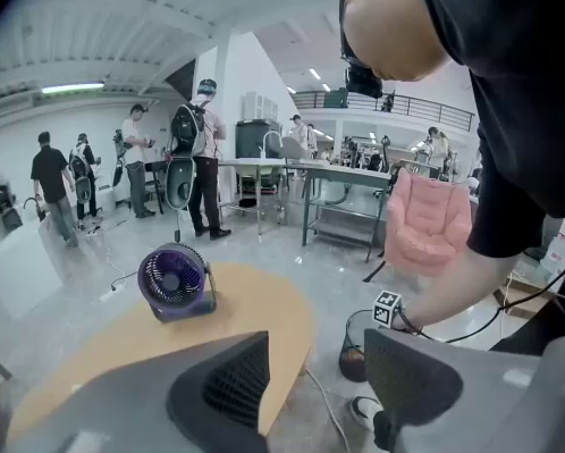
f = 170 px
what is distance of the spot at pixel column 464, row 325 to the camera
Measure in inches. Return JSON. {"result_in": 24.8}
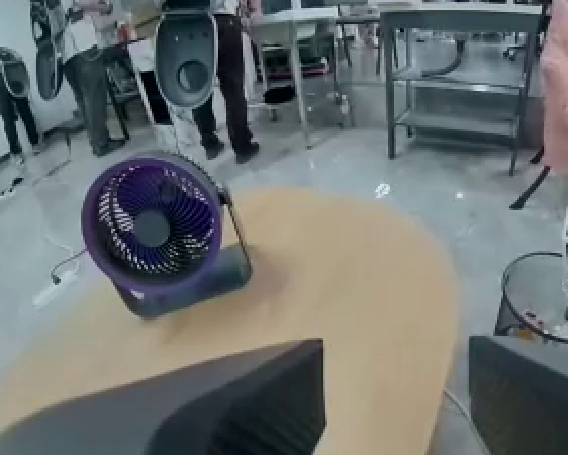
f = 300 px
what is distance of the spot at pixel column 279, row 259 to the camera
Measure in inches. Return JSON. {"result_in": 16.9}
